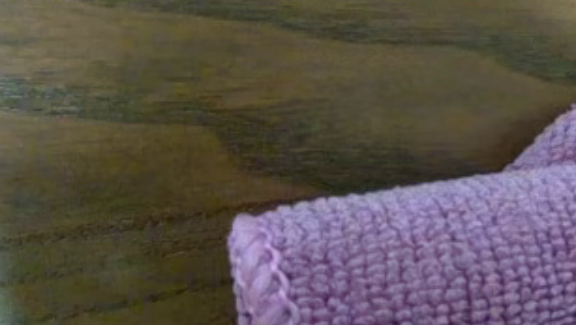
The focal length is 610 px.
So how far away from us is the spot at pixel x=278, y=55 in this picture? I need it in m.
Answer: 0.090
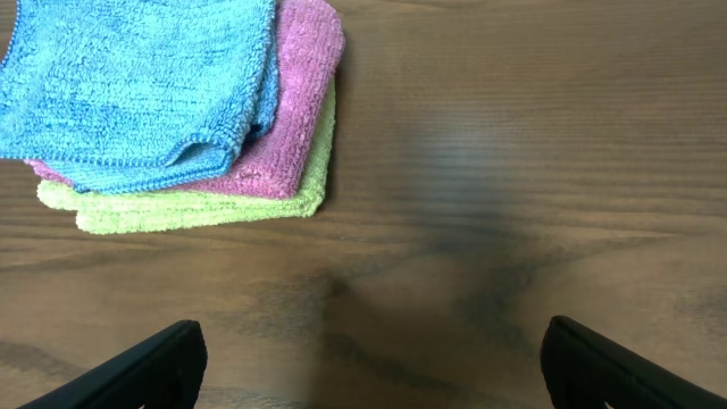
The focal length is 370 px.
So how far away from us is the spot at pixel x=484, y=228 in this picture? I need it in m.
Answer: 0.194
